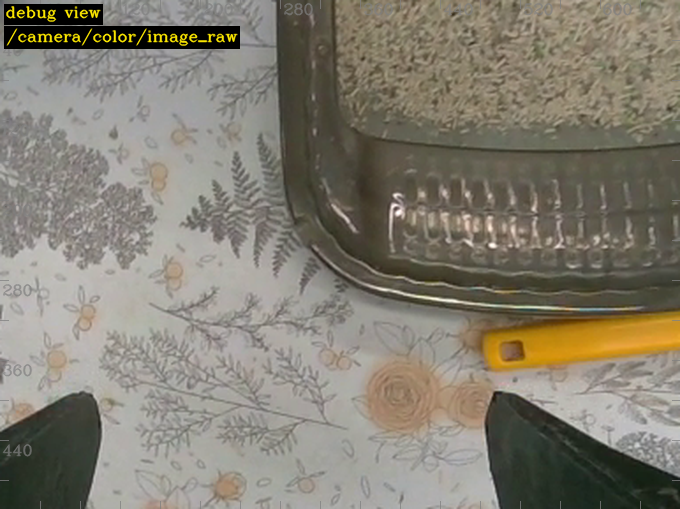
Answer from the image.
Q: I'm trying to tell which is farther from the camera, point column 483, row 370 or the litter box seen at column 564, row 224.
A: Point column 483, row 370.
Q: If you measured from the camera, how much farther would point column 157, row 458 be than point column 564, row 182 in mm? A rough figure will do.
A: 91 millimeters.
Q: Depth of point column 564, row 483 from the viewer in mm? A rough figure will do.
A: 105 millimeters.
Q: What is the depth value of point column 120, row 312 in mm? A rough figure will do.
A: 415 millimeters.
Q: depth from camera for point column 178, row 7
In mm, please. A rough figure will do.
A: 421 millimeters.
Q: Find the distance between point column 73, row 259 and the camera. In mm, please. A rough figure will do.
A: 419 millimeters.
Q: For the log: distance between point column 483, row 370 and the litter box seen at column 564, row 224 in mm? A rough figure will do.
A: 112 millimeters.
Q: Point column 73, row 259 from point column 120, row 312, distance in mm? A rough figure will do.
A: 45 millimeters.
